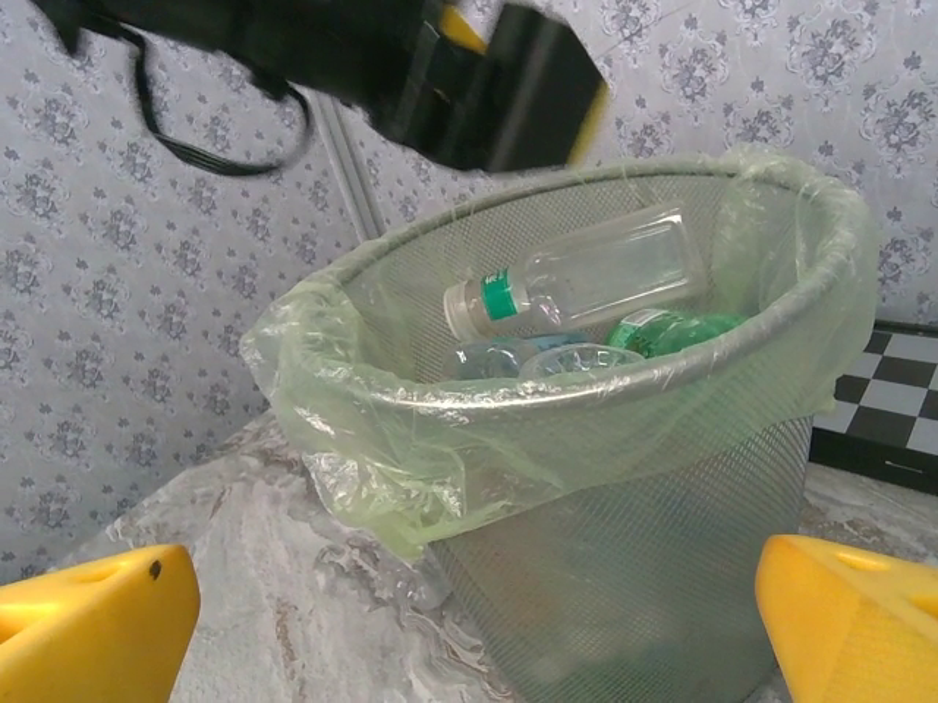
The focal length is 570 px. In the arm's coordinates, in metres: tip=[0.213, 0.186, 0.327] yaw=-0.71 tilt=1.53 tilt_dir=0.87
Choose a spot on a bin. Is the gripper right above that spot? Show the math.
Bin: at (597, 511)
Going straight down, the gripper lands: below the picture
Gap right in the picture ≈ 0.024 m
Gap up in the picture ≈ 0.099 m
Picture right, in the arm's axes = (cos(yaw), sin(yaw)) = (cos(-0.71), sin(-0.71)) = (0.758, -0.652)
Picture up, in the arm's axes = (-sin(yaw), cos(yaw)) = (0.652, 0.758)
Move = gap right × picture right + gap up × picture up = 0.024 × (0.758, -0.652) + 0.099 × (0.652, 0.758) = (0.083, 0.059) m
Target = tip + move = (0.213, 0.186) + (0.083, 0.059) = (0.296, 0.245) m
Distance to move = √(0.083² + 0.059²) = 0.102 m
Lined up (within 0.02 m)? 0.102 ≥ 0.02, so no
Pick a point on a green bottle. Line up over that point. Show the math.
Green bottle: at (652, 333)
Going straight down, the gripper lands: below the picture
Gap right in the picture ≈ 0.074 m
Gap up in the picture ≈ 0.193 m
Picture right, in the arm's axes = (cos(yaw), sin(yaw)) = (cos(-0.71), sin(-0.71)) = (0.758, -0.652)
Picture up, in the arm's axes = (-sin(yaw), cos(yaw)) = (0.652, 0.758)
Move = gap right × picture right + gap up × picture up = 0.074 × (0.758, -0.652) + 0.193 × (0.652, 0.758) = (0.182, 0.098) m
Target = tip + move = (0.213, 0.186) + (0.182, 0.098) = (0.395, 0.284) m
Distance to move = √(0.182² + 0.098²) = 0.207 m
Lined up before moving (within 0.02 m)? 0.207 ≥ 0.02, so no
